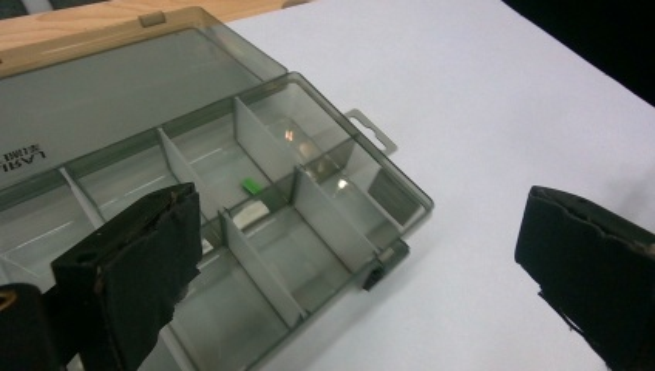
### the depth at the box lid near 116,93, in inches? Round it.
That's 9 inches.

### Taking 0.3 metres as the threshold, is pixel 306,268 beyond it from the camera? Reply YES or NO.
NO

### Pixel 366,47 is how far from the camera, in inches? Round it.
13 inches from the camera.

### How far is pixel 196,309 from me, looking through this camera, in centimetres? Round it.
Maybe 17 centimetres.

